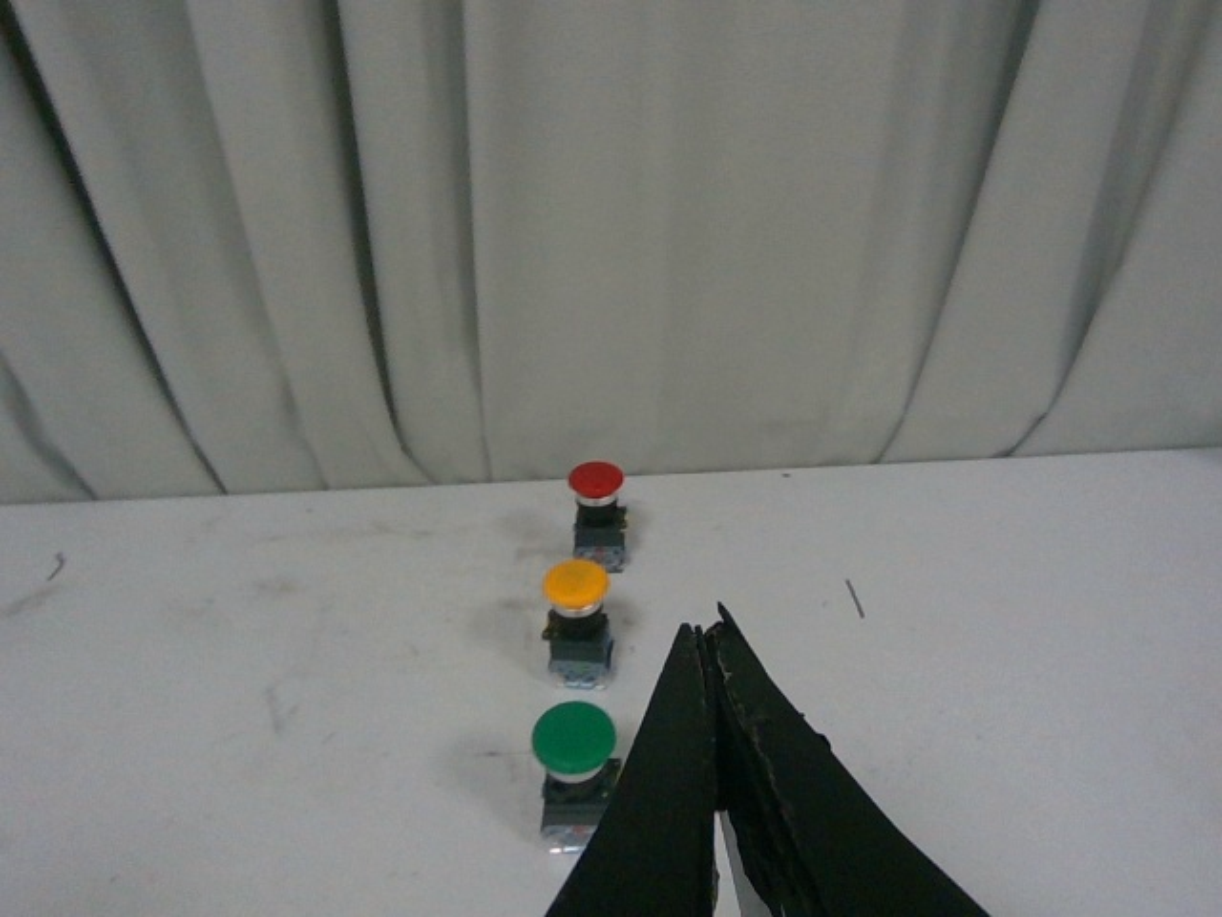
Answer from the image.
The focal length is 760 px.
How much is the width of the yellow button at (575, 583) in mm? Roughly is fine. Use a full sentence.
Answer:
The yellow button at (575, 583) is roughly 37 mm across.
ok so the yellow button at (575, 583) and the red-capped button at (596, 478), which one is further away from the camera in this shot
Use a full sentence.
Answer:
Of the yellow button at (575, 583) and the red-capped button at (596, 478), the one with the larger depth is the red-capped button.
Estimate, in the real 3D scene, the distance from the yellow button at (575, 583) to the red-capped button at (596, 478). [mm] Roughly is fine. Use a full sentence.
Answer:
The estimated distance from the red-capped button at (596, 478) to the yellow button at (575, 583) is 107 mm.
